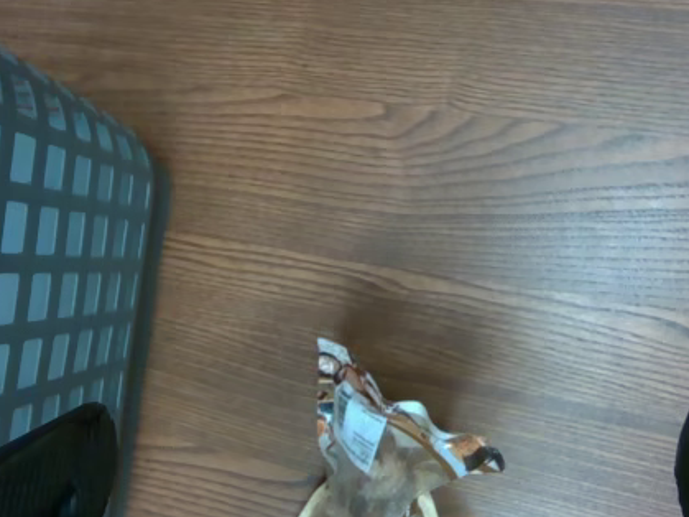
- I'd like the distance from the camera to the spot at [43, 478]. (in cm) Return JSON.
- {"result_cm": 7.3}
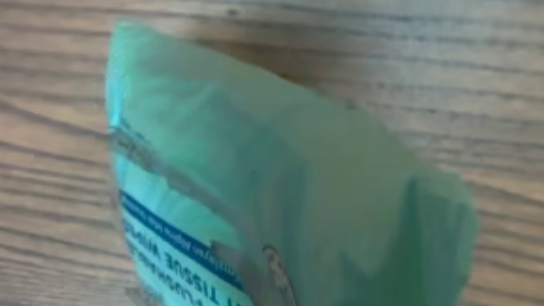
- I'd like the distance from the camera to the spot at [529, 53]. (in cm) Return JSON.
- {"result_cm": 20.4}
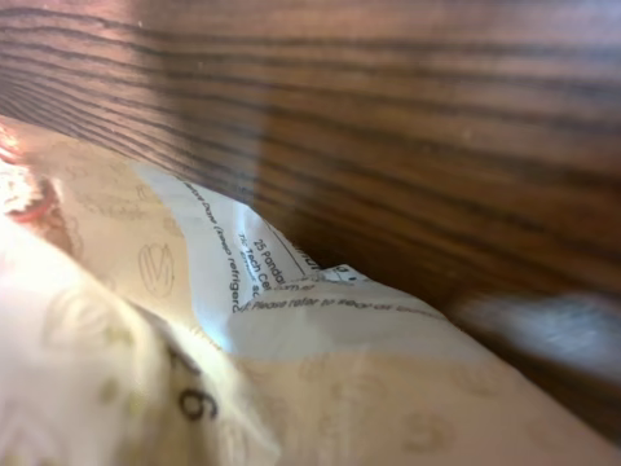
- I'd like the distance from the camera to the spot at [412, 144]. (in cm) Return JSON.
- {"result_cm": 7.0}
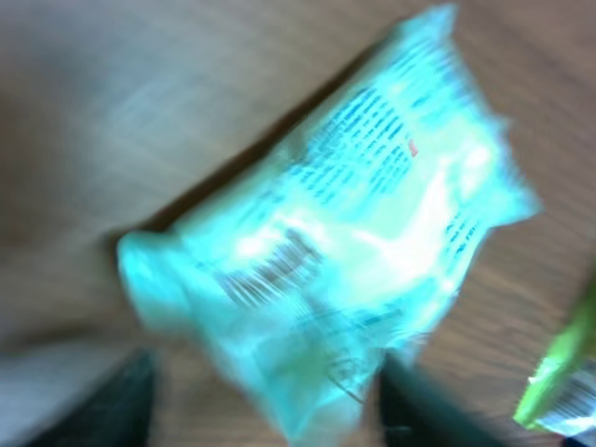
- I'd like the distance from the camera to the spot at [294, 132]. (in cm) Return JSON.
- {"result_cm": 12.0}
